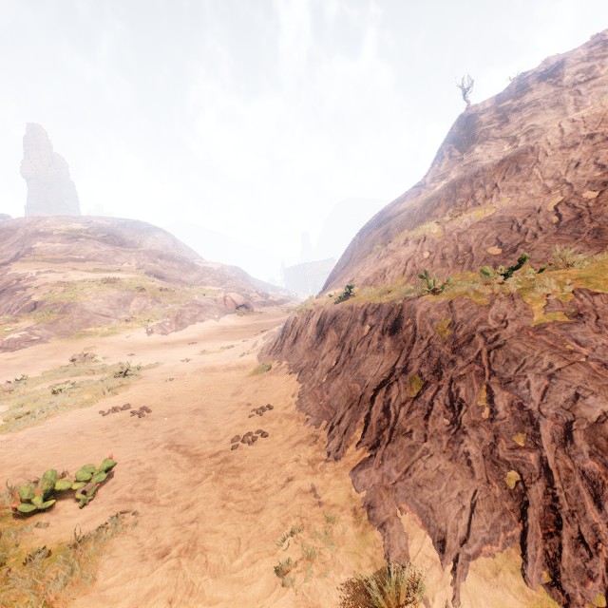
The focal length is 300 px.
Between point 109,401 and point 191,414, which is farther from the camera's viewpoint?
point 109,401

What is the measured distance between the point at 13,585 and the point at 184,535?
1.80 m

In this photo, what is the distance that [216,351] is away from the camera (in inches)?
672

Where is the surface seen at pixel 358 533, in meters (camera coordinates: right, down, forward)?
(0.60, 2.51, 3.33)

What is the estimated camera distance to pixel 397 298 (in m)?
7.51

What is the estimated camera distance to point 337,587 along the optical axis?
291 centimetres

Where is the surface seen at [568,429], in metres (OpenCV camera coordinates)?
(2.68, 1.28, 3.08)

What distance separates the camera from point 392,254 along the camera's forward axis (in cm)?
1256

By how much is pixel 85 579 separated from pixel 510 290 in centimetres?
681

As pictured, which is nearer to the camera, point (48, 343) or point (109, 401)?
point (109, 401)

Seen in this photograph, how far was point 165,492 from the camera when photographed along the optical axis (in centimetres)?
481

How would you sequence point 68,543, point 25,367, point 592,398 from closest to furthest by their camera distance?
point 592,398
point 68,543
point 25,367

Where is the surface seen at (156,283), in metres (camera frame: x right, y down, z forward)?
(-19.85, -2.74, 40.84)

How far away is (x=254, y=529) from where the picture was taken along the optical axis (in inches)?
149

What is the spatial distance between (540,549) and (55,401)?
12.6 meters

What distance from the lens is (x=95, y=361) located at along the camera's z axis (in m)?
18.0

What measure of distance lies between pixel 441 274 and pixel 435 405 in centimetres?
597

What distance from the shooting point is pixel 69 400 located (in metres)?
10.4

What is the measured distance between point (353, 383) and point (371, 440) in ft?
6.18

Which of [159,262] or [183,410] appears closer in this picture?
[183,410]

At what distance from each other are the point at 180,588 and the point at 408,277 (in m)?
9.34

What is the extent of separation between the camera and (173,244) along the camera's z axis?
68750 mm

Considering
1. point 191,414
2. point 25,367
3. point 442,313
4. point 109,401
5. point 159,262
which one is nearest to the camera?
point 442,313
